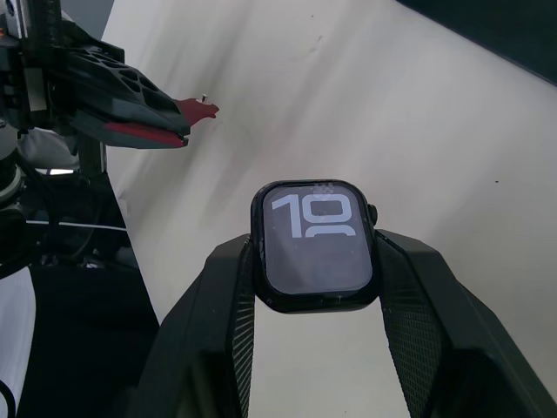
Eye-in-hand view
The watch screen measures 3cm across.
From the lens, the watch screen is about 9cm away.
